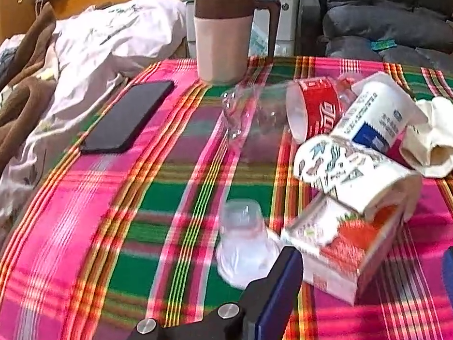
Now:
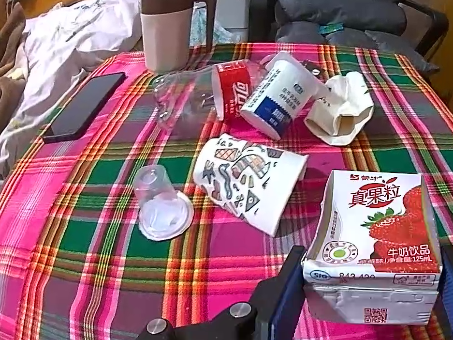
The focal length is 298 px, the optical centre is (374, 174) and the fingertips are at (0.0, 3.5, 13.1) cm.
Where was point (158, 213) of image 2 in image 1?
[241, 253]
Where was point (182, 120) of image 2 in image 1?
[253, 140]
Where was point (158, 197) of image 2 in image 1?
[238, 233]
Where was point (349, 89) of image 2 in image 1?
[436, 115]
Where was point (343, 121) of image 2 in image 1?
[434, 151]
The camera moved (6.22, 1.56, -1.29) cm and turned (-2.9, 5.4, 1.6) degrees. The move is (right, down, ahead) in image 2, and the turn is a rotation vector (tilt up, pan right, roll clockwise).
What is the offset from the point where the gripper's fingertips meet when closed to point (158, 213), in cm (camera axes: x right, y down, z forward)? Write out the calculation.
In image 1: (241, 253)
Lens distortion: too large to triangulate
Depth by eye ≈ 17.2 cm
Right of the camera ≈ -15.6 cm
Down from the camera ≈ 2.8 cm
From the fingertips = (right, down, depth) - fingertips = (-15.6, 2.8, 17.2) - (0.0, 3.5, 13.1) = (-15.6, -0.7, 4.1) cm
Is that point where the fingertips would close? no
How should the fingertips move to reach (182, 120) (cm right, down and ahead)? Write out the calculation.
In image 1: (253, 140)
Lens distortion: too large to triangulate
Depth by eye ≈ 25.0 cm
Right of the camera ≈ -19.2 cm
Down from the camera ≈ -5.4 cm
From the fingertips = (right, down, depth) - fingertips = (-19.2, -5.4, 25.0) - (0.0, 3.5, 13.1) = (-19.2, -8.9, 11.9) cm
Is that point where the fingertips would close? no
